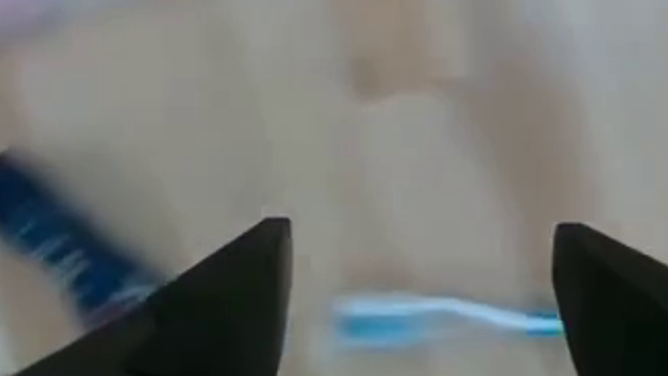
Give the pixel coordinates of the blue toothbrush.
[444, 317]
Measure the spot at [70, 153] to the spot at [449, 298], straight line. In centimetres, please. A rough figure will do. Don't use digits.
seventeen centimetres
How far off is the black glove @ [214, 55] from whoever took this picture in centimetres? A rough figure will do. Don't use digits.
no black glove visible
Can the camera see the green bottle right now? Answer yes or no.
no
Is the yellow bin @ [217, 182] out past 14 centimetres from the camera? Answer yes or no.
not in view
